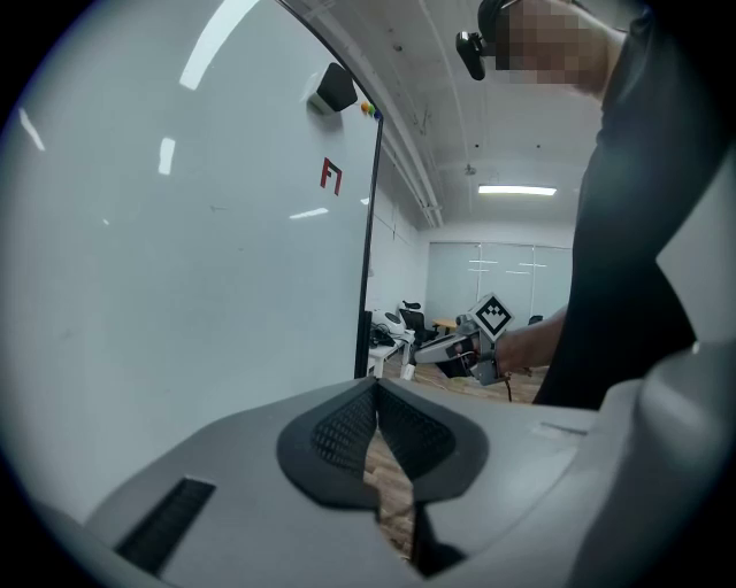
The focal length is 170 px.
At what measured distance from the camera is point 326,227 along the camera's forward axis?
0.276 metres

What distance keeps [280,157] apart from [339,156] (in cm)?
14.0

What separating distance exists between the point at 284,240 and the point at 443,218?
3995 millimetres

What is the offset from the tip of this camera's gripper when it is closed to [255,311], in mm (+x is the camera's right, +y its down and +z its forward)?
(-145, -31, 76)

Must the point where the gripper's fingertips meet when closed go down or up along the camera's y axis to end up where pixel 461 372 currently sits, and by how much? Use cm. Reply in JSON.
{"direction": "down", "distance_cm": 11.1}

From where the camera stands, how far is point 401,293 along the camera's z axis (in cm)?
311.1

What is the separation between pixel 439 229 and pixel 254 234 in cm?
397.4

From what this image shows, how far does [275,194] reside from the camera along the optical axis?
0.188 m

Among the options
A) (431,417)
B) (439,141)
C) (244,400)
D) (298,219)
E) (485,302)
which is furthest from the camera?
(439,141)

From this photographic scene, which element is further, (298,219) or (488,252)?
(488,252)

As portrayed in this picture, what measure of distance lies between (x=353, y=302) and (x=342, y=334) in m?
0.073

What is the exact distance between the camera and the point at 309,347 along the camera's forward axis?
0.269 metres

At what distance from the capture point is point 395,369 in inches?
99.01

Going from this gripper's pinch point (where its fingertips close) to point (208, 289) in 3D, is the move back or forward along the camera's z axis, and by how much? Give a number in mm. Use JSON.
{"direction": "forward", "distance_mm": 27}

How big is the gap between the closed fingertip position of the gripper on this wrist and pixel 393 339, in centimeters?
142.0

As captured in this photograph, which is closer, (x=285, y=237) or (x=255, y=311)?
(x=255, y=311)

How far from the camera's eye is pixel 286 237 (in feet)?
0.704

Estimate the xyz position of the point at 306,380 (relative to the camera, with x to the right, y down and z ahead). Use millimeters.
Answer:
(-107, 147, 264)

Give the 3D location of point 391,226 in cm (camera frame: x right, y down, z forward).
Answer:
(33.2, -104.3, 259.5)

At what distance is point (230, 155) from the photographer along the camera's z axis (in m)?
0.128

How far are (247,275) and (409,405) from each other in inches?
7.97

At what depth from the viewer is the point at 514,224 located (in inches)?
105.99

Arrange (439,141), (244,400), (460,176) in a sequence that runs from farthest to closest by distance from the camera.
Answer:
(460,176)
(439,141)
(244,400)

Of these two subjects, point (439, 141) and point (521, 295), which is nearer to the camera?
point (439, 141)

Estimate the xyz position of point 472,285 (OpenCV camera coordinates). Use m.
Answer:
(2.020, -0.161, 3.162)

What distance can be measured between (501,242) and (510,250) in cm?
22.1

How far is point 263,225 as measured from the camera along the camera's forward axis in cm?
18.3
